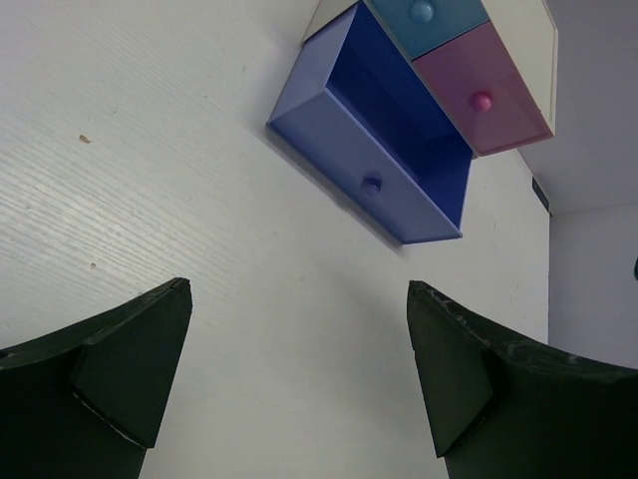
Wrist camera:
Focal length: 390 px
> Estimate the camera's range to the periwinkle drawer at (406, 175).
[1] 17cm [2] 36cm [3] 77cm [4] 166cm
2
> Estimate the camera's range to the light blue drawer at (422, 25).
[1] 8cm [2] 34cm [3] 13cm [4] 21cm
2
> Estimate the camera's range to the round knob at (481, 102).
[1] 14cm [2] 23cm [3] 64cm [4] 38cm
4
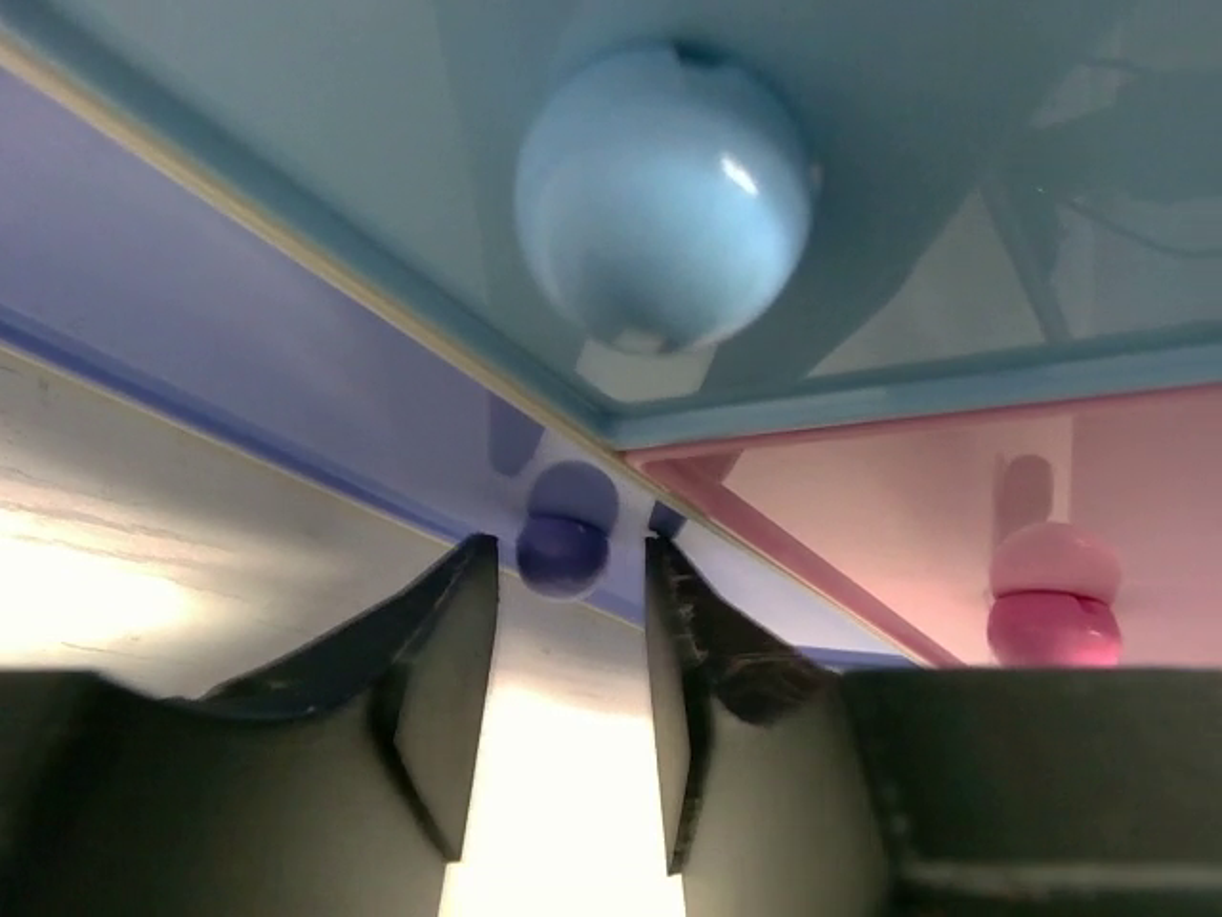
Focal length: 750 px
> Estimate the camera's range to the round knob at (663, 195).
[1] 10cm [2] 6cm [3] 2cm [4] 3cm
2
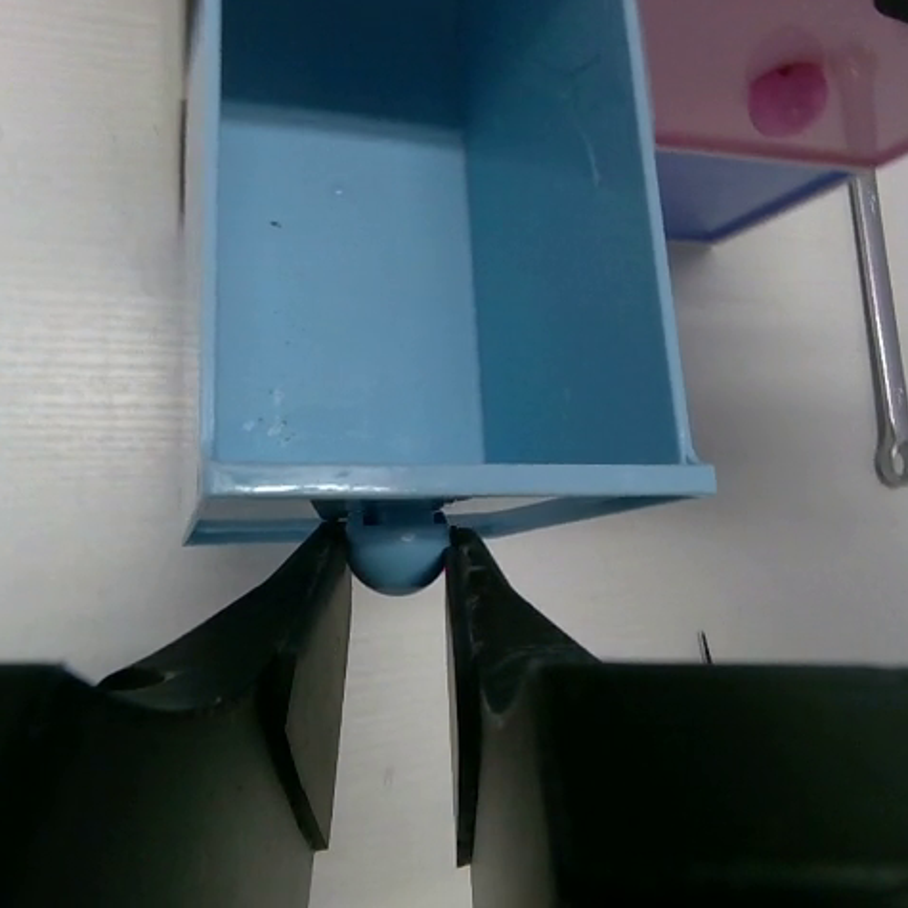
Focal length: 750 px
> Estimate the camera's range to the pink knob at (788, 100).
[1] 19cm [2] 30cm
1
